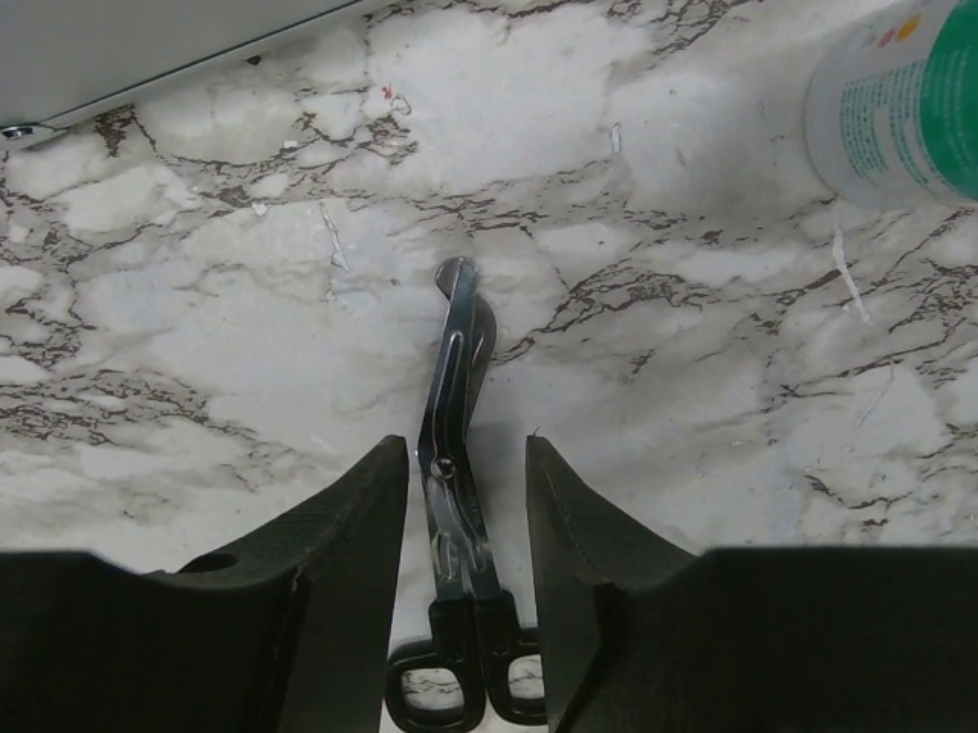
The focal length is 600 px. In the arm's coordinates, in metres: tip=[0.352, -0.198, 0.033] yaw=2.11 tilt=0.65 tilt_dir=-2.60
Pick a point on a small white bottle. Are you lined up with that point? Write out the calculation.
Small white bottle: at (891, 106)
Going straight down, the gripper lands at: (469, 432)
Offset right in the image ≈ 0.082 m
Offset up in the image ≈ 0.077 m
Image right, in the arm's axes = (cos(yaw), sin(yaw)) = (cos(2.11), sin(2.11)) = (-0.513, 0.858)
Image up, in the arm's axes = (-sin(yaw), cos(yaw)) = (-0.858, -0.513)
Move = offset right × image right + offset up × image up = 0.082 × (-0.513, 0.858) + 0.077 × (-0.858, -0.513) = (-0.108, 0.031) m
New position = tip + move = (0.352, -0.198) + (-0.108, 0.031) = (0.244, -0.167) m
Distance to move = √((-0.108)² + 0.031²) = 0.112 m
Lined up (within 0.02 m)? 0.112 ≥ 0.02, so no
